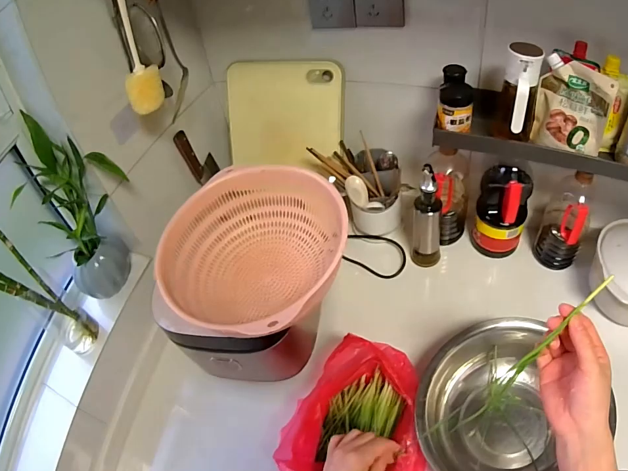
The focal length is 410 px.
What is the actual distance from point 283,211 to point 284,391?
0.331m

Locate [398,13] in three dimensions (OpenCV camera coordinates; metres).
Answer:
(0.120, -0.377, 0.600)

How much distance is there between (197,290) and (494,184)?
21.59 inches

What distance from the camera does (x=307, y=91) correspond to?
2.500ft

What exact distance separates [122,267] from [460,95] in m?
0.674

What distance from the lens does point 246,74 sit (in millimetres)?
793

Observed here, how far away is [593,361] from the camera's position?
0.295 m

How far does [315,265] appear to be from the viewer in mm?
590

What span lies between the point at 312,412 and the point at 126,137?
58.4cm

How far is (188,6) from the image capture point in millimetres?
747

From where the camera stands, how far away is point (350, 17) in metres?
0.641

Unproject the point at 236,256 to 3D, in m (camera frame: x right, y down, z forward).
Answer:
(-0.118, 0.030, 0.607)

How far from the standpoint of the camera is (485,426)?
581mm

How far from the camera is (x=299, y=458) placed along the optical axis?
1.855ft

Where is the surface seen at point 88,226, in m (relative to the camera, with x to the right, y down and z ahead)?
(-0.433, -0.025, 0.680)

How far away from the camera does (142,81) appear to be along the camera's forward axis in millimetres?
566

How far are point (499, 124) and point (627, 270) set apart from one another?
0.351 m
